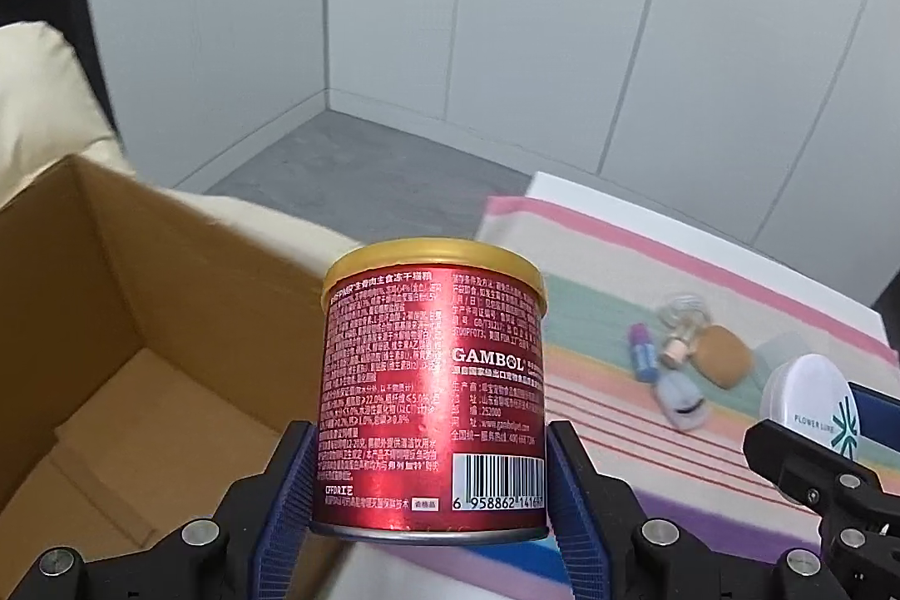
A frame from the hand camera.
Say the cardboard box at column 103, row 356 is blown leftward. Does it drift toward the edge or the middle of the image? The edge.
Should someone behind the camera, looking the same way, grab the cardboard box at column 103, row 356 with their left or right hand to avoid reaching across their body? Left.
